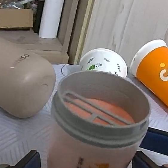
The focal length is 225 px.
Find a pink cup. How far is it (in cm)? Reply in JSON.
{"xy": [96, 140], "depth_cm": 11.4}
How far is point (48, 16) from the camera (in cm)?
65.3
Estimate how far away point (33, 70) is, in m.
0.229
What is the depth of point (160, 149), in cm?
16.2
